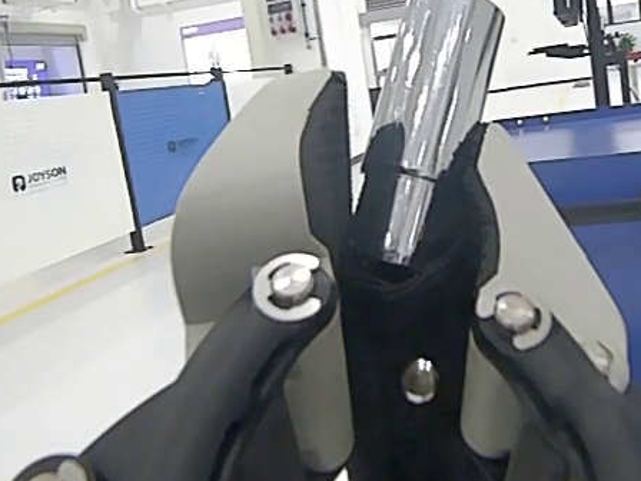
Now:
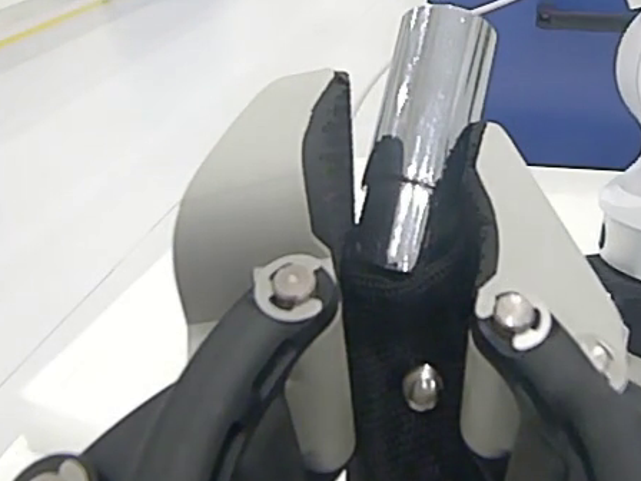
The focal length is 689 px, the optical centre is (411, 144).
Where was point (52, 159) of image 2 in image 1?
[54, 427]
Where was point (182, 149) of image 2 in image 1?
hidden
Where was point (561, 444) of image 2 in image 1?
on the gripper
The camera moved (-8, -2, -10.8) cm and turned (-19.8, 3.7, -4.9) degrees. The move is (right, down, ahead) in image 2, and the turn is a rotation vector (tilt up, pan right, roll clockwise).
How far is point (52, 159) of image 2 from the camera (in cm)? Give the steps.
In image 1: (54, 427)
Lens distortion: too large to triangulate
Depth ≈ 224.4 cm
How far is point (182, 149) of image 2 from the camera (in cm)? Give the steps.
In image 1: hidden, so can't triangulate
Depth ≈ 228.8 cm
